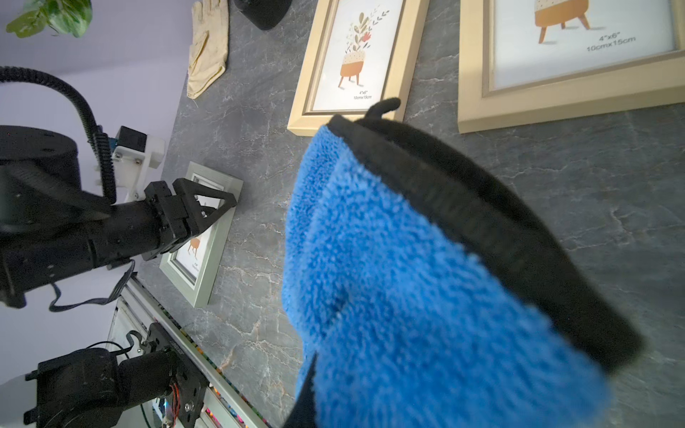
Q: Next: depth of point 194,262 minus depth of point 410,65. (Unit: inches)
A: 6.0
